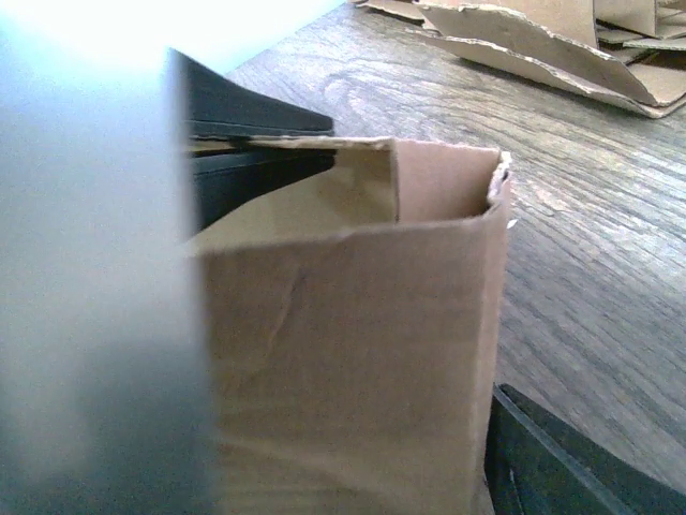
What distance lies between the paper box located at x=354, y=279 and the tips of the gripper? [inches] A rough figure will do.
My estimate: 2 inches.

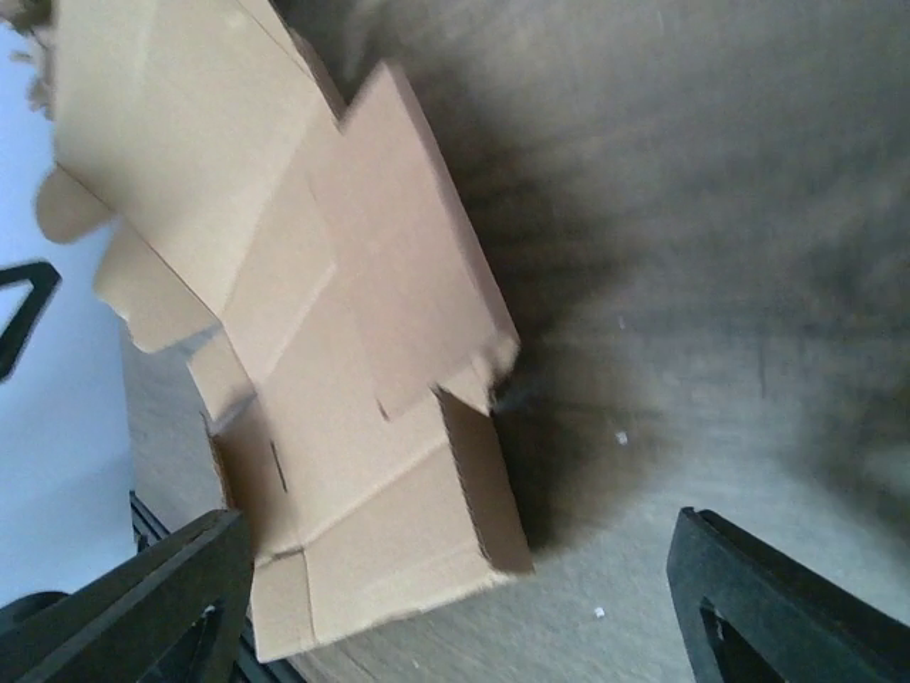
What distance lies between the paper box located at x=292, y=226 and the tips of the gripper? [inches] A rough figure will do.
My estimate: 8 inches.

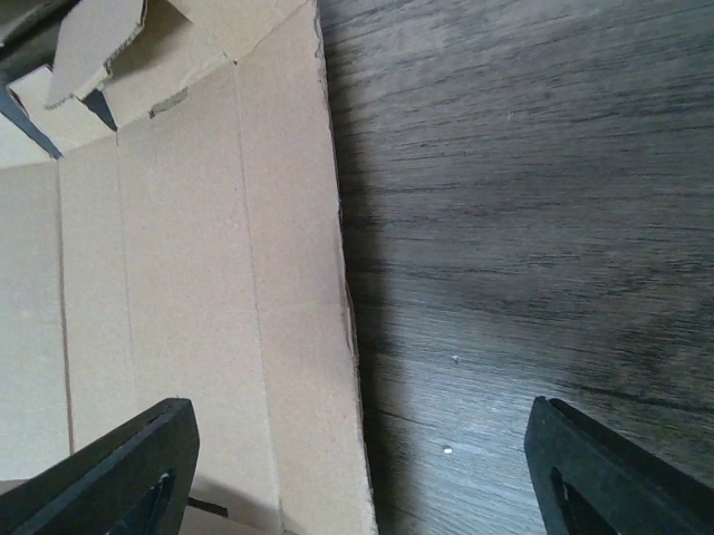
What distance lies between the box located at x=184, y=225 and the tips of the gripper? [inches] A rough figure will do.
My estimate: 5 inches.

